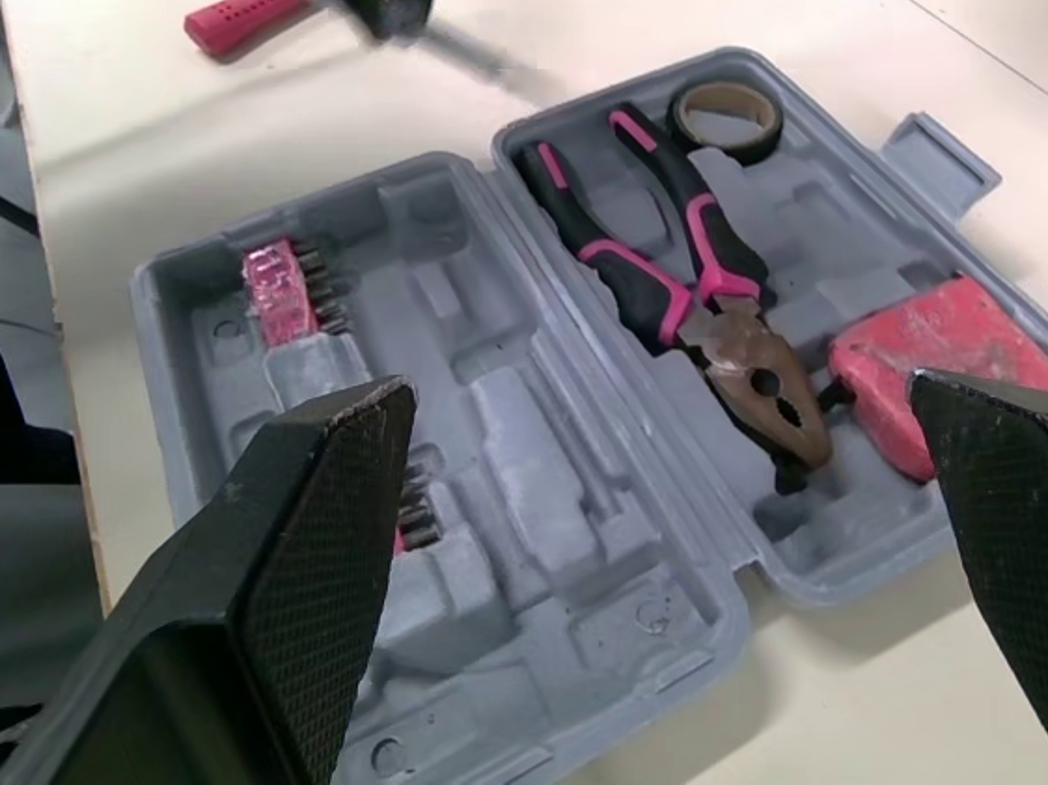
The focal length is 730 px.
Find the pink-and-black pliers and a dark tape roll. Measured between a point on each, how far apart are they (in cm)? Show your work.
Pink-and-black pliers: at (752, 366), depth: about 21.4 cm
Dark tape roll: at (735, 99), depth: about 28.8 cm
Offset in the image plane: about 10.4 cm
Depth offset = 28.8 - 21.4 = 7.4 cm
Total distance = sqrt(offset in the image plane^2 + depth offset^2) = sqrt(10.4^2 + 7.4^2) = 12.8 cm
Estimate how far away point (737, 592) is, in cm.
17.8
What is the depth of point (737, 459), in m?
0.201
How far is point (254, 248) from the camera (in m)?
0.247
